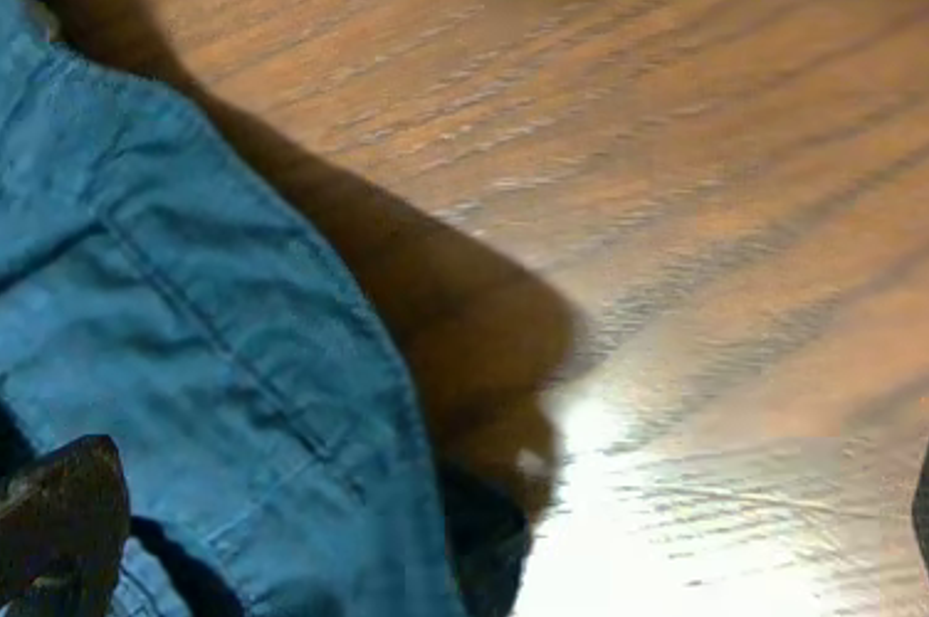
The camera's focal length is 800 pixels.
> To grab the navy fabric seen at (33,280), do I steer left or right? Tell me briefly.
The answer is left.
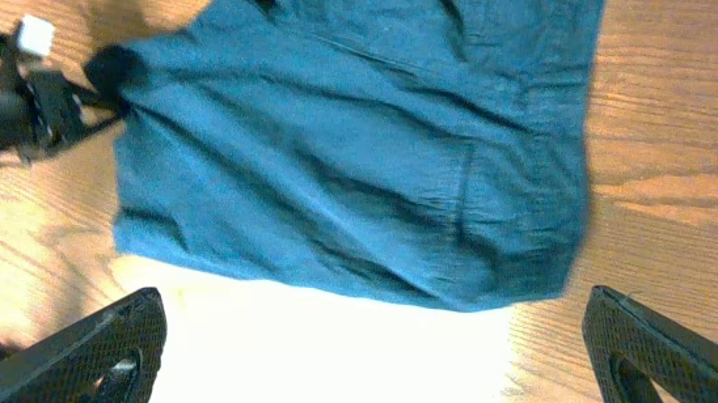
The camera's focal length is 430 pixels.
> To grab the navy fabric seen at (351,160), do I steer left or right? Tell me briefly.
The answer is left.
